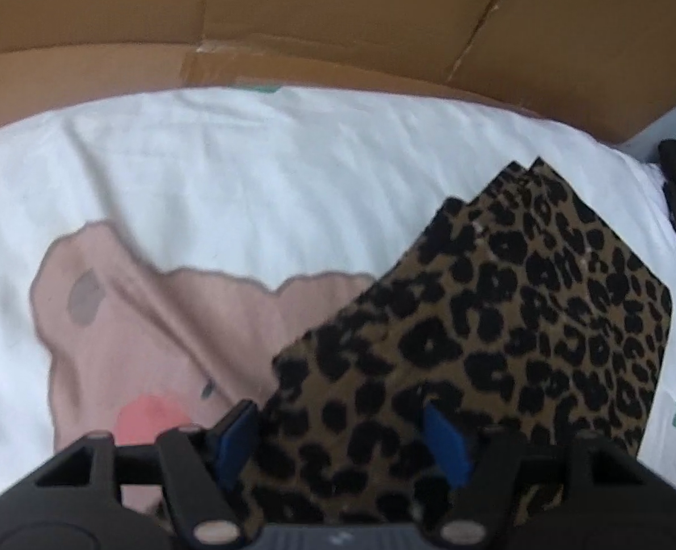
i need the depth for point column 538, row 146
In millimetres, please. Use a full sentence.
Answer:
The camera is separated from point column 538, row 146 by 292 millimetres.
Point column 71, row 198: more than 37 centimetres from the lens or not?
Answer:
No
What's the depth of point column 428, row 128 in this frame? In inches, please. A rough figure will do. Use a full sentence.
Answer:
The depth of point column 428, row 128 is 11 inches.
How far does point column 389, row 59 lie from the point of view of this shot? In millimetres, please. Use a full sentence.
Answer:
The camera is separated from point column 389, row 59 by 283 millimetres.
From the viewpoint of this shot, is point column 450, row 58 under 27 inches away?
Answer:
Yes
